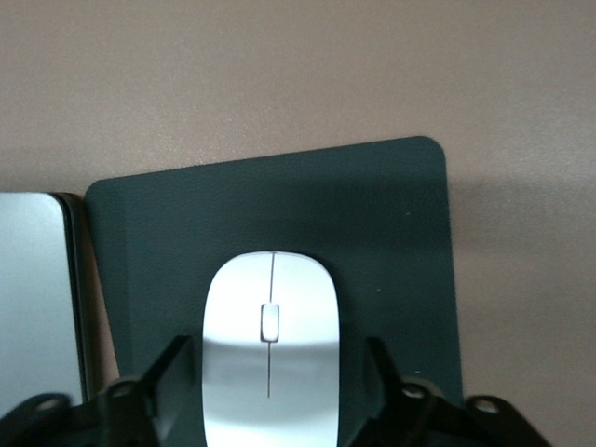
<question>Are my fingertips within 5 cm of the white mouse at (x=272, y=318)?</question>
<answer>Yes</answer>
